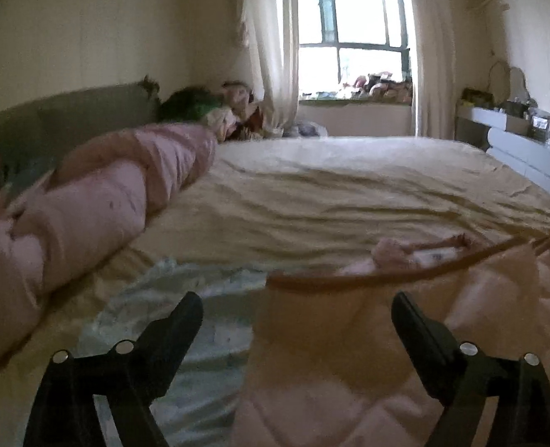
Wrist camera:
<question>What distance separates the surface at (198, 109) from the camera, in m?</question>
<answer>1.62 metres</answer>
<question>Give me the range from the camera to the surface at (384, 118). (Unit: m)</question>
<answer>2.39 metres</answer>
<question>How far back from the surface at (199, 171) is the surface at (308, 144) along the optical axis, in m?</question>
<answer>0.40 metres</answer>
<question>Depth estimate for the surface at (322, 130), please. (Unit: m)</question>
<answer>2.32 metres</answer>
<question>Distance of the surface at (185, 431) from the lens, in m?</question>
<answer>0.20 metres</answer>
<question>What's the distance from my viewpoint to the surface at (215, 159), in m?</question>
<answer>1.30 metres</answer>
